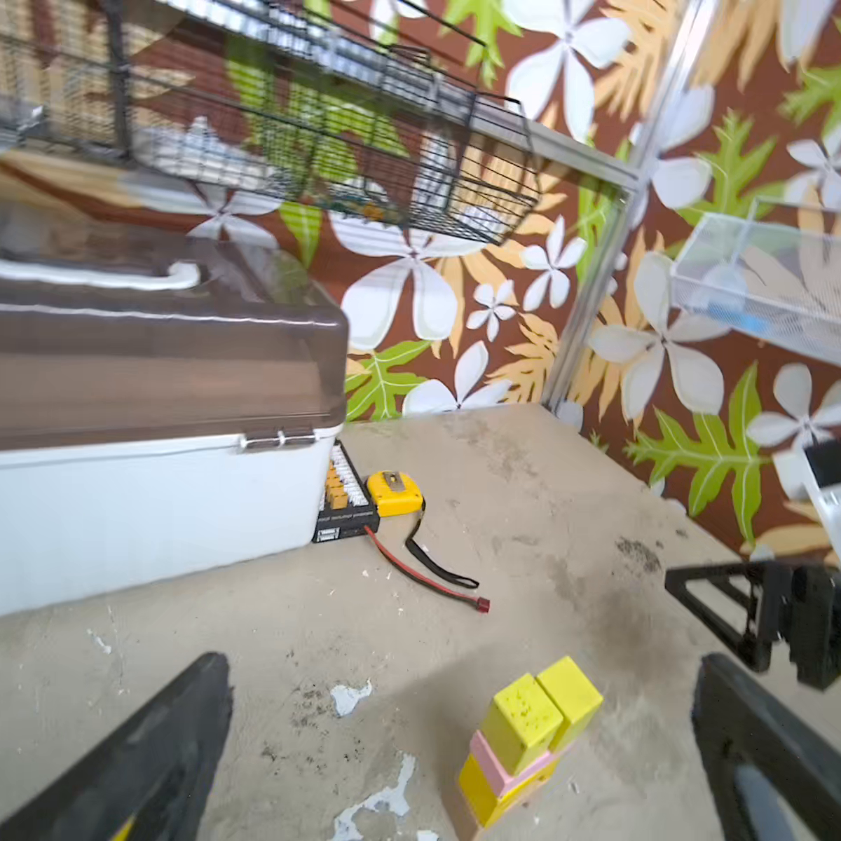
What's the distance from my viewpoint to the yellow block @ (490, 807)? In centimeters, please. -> 26.3 centimeters.
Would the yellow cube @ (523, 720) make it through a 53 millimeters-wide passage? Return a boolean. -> True
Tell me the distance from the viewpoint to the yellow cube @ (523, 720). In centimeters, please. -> 24.9 centimeters.
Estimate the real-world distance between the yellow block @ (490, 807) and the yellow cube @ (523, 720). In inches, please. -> 2.3 inches.
